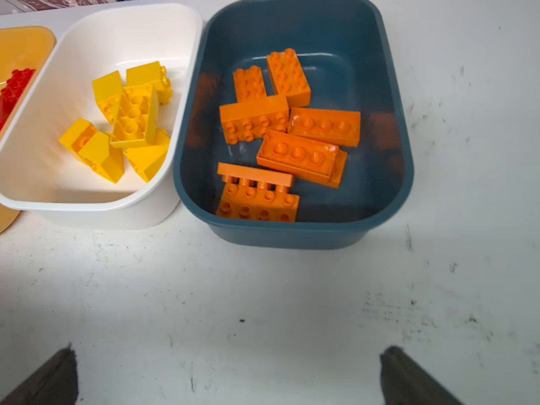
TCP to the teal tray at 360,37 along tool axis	27 cm.
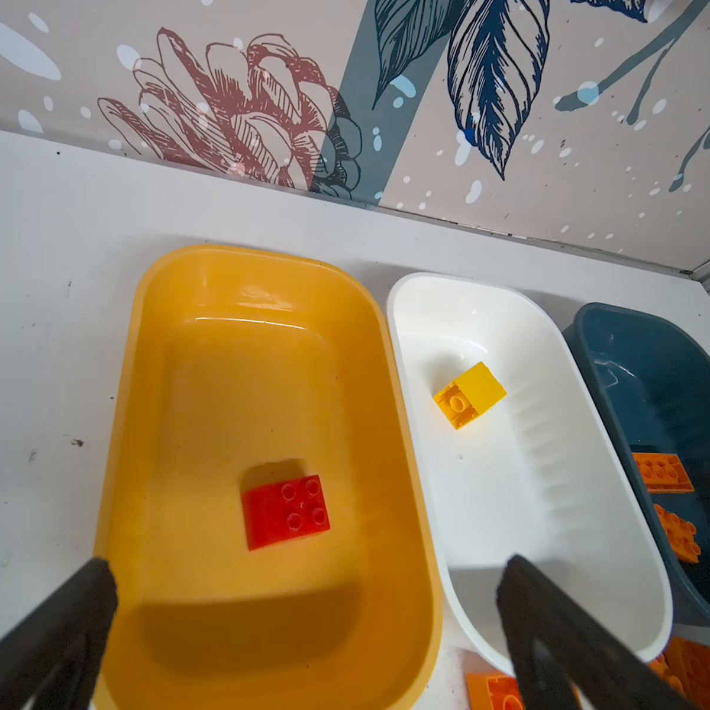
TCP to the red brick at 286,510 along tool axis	11 cm.
